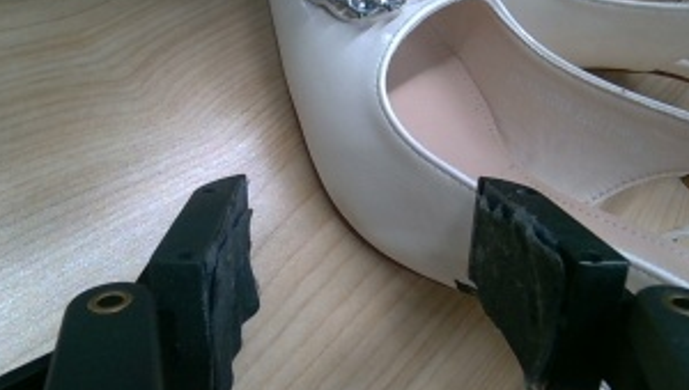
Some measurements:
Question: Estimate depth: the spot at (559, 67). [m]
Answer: 0.154 m

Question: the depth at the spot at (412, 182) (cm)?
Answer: 12.7 cm

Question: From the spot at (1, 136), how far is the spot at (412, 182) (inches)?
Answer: 4.2 in

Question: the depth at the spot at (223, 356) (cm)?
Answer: 8.2 cm

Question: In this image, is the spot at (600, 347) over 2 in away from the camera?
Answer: yes

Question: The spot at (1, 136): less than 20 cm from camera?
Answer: yes

